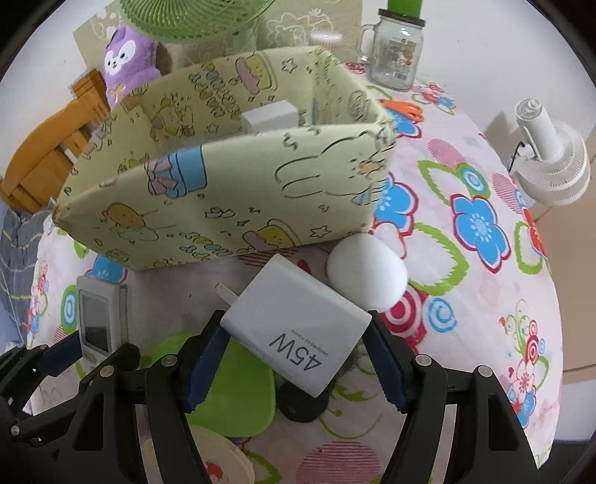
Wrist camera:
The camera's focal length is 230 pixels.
What's the difference between how far pixel x=380, y=312 is and how far the flat green case at pixel x=231, y=390 is from the camera? Tell me briefly.
That's about 0.023 m.
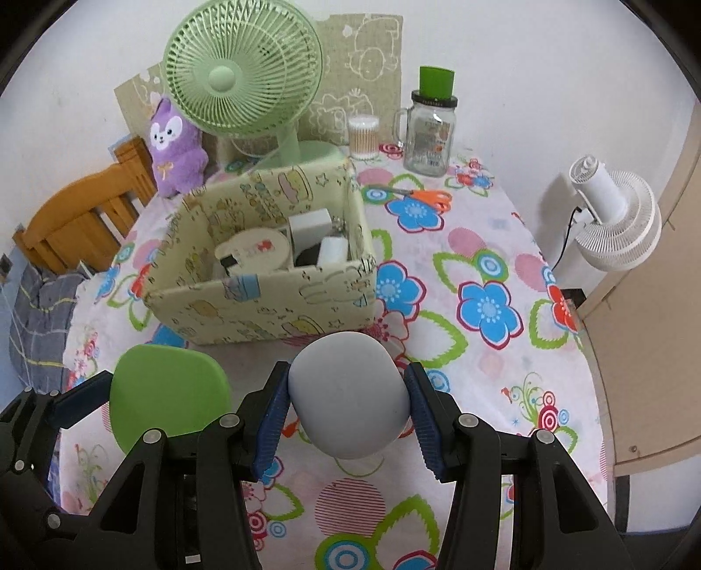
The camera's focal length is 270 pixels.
What's the difference between how far pixel x=191, y=149 is and how far pixel x=308, y=455 is from the camera? Tell me briefly.
That's about 0.183 m.
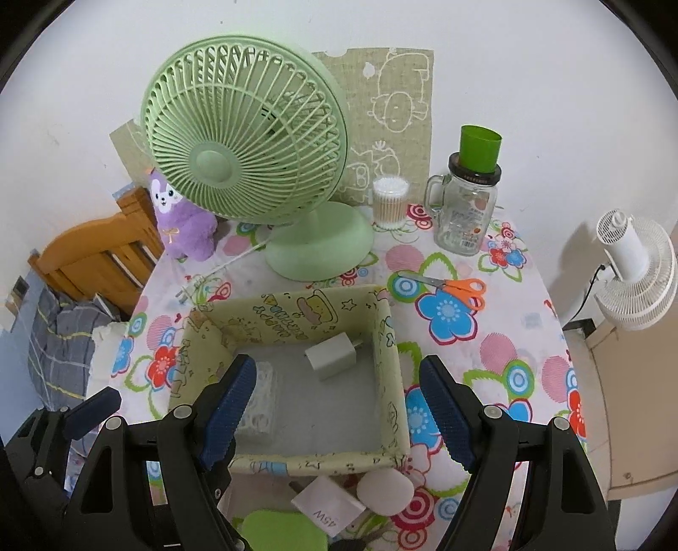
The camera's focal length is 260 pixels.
What's the difference between how far pixel x=398, y=123 is and how far the box at pixel x=392, y=365 is from the camera? Tell me briefly.
That's about 0.154 m.
